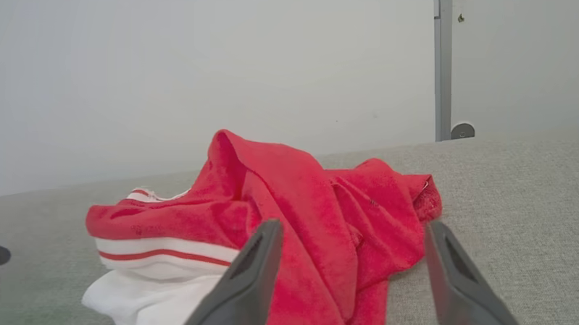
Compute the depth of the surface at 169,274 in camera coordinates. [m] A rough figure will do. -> ~0.21 metres
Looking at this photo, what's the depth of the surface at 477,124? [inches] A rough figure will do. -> ~23 inches
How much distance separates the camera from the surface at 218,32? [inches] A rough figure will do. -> ~21 inches
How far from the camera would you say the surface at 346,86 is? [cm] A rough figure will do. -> ~56 centimetres
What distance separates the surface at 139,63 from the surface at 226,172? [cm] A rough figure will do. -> ~42 centimetres
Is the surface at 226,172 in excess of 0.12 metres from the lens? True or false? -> True
